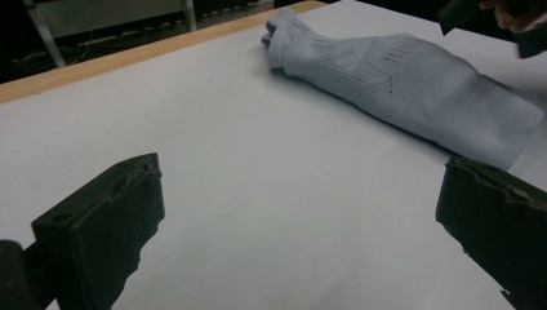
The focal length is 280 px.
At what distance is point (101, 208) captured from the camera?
6.3 centimetres

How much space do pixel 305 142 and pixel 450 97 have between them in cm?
13.6

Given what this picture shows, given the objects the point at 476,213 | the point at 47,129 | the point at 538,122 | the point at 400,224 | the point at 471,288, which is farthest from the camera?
the point at 47,129

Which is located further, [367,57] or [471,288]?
[367,57]

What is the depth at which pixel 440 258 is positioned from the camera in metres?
0.181

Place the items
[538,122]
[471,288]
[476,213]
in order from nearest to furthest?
[476,213] → [471,288] → [538,122]

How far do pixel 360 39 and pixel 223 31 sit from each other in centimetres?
29.8

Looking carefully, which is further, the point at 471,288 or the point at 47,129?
the point at 47,129

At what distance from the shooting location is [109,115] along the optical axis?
0.284 metres

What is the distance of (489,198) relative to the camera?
0.071 m

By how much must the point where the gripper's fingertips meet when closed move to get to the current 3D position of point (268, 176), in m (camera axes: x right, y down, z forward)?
(-0.013, 0.011, 0.117)

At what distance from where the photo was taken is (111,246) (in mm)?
66

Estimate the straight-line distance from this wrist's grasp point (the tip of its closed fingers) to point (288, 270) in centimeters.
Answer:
8.9

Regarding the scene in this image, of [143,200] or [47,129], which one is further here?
[47,129]

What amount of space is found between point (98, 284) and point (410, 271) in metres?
0.175

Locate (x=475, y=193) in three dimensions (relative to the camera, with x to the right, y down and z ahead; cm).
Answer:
(5.5, 1.0, 7.4)

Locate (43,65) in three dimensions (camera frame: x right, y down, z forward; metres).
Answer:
(-1.317, -0.513, 1.592)

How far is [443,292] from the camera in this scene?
16.5 cm

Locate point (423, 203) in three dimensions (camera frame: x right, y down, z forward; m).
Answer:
(0.117, 0.038, 0.214)

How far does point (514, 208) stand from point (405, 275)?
0.418 ft

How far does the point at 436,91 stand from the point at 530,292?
0.232m

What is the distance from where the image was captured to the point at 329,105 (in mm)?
309

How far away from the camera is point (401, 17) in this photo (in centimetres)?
56.3

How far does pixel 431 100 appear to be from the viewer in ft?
0.837

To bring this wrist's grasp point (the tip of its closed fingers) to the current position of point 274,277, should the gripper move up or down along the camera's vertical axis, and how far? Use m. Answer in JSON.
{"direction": "down", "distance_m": 0.068}

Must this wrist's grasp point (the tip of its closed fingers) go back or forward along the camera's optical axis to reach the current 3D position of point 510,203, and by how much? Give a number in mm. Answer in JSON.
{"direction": "back", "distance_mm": 47}

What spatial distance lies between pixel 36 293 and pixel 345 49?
0.310 metres
